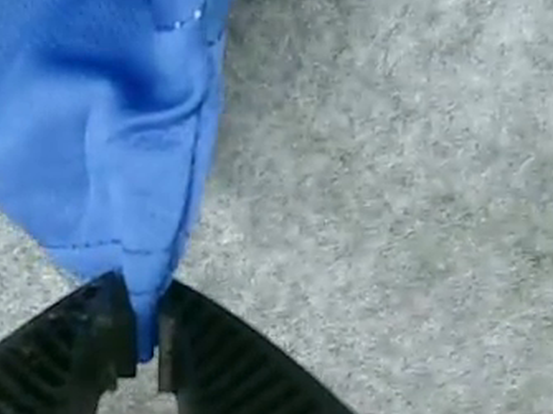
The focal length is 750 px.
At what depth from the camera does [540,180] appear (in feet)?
0.619

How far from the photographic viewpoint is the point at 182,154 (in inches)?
5.06

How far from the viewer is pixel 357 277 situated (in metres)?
0.194

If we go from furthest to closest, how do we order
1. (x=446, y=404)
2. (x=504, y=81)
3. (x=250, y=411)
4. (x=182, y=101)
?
(x=446, y=404)
(x=504, y=81)
(x=182, y=101)
(x=250, y=411)

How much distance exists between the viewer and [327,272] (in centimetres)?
19.2

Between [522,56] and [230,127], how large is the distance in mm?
67

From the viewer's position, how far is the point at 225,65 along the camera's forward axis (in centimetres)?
16.6

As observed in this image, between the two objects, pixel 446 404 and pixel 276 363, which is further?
pixel 446 404

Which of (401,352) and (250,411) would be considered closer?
(250,411)

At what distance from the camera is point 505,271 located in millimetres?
199

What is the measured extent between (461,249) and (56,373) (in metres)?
0.119

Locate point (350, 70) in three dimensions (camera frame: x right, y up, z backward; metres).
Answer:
(0.017, 0.031, -0.170)

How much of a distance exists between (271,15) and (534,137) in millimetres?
69

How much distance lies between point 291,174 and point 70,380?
0.287 feet

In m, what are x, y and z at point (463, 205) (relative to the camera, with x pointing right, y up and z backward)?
(0.045, 0.000, -0.189)

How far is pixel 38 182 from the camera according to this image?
5.21 inches

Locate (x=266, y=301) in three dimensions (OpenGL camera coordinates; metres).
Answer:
(-0.003, -0.024, -0.191)

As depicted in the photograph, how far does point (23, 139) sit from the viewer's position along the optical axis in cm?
12.8

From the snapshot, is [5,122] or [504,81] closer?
[5,122]

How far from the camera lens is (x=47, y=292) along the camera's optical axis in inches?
7.07

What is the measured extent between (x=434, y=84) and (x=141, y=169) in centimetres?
7.8

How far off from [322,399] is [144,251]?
4.4 cm

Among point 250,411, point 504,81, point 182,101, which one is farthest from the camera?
point 504,81
